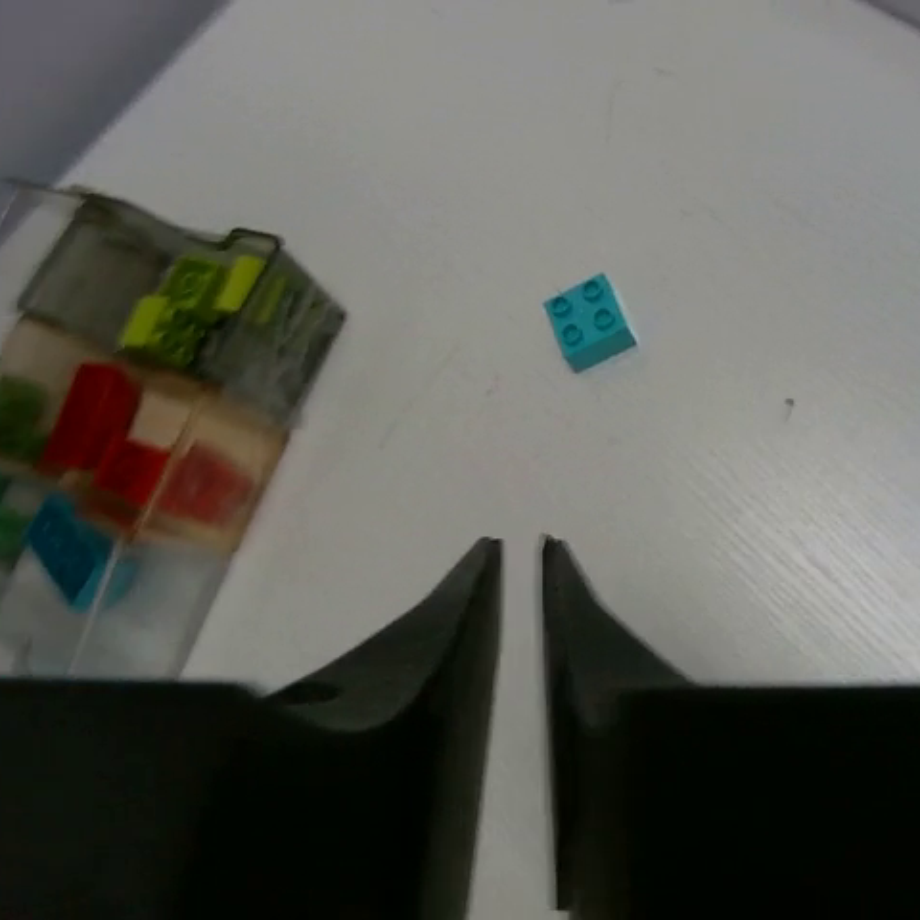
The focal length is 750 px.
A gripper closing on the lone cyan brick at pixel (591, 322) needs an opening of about 3.2 centimeters.
